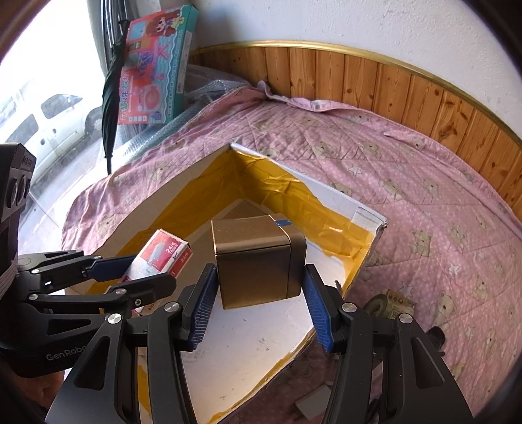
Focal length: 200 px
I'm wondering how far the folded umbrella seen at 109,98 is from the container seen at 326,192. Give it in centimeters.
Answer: 72.1
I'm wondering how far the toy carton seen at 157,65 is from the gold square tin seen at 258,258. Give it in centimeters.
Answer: 76.2
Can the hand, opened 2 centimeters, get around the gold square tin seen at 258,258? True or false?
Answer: false
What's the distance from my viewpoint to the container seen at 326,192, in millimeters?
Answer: 200
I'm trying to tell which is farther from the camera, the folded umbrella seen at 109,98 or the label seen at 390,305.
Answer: folded umbrella
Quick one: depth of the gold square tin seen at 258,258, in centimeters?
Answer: 10.4
